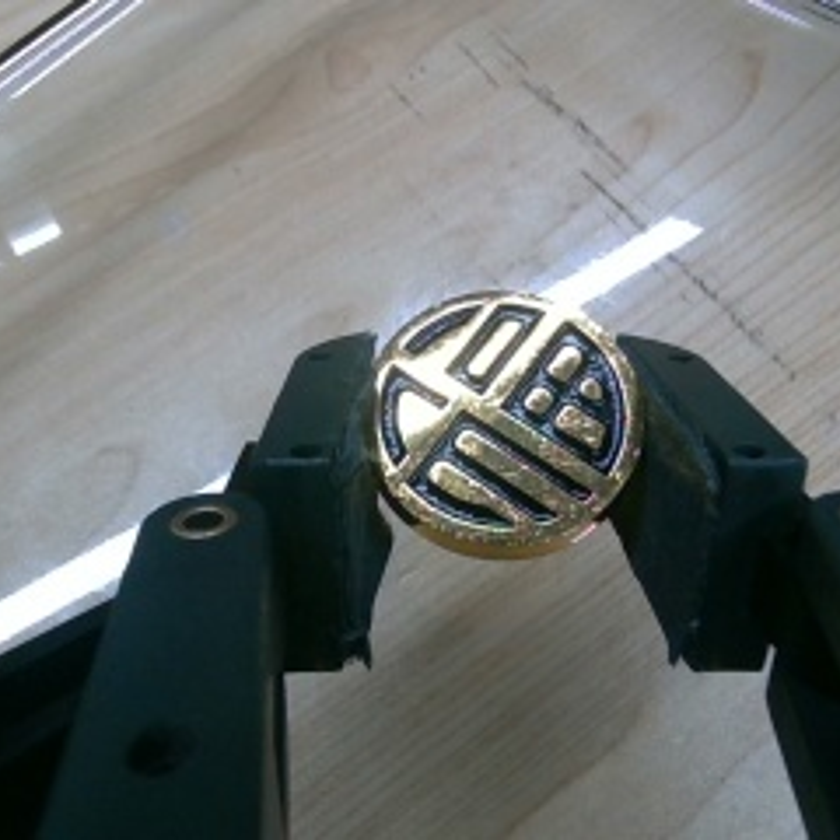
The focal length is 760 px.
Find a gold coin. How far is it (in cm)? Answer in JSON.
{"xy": [505, 383], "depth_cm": 9.6}
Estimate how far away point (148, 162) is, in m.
0.179
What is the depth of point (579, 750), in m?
0.125
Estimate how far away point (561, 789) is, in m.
0.123
